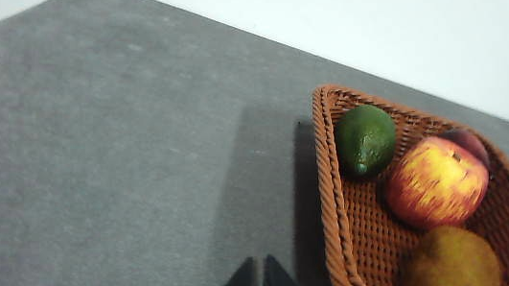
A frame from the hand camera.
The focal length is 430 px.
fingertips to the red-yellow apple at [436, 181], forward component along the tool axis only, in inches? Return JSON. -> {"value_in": 7.7}
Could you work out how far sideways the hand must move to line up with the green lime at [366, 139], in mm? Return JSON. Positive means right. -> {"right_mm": 88}
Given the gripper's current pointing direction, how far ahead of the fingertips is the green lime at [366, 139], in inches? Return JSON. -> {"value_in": 9.8}
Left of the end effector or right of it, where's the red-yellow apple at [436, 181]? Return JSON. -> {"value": "right"}
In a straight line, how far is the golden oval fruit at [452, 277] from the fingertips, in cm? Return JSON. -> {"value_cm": 17.9}
